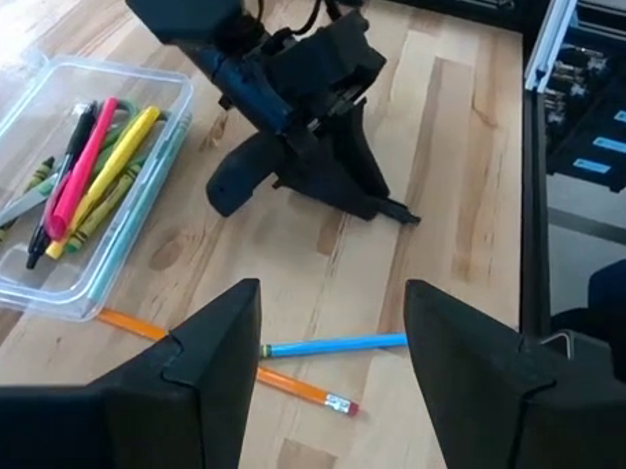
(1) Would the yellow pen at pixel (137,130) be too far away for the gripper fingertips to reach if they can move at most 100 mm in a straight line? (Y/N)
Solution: Y.
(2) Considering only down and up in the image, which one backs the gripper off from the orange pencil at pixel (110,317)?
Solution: Up.
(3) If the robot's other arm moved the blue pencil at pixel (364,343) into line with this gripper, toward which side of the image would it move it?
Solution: Left.
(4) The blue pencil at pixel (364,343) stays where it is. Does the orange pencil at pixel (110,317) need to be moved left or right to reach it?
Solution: Right.
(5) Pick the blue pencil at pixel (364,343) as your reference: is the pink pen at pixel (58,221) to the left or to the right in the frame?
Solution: Left.
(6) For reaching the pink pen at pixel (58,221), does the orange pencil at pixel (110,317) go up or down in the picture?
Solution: Up.
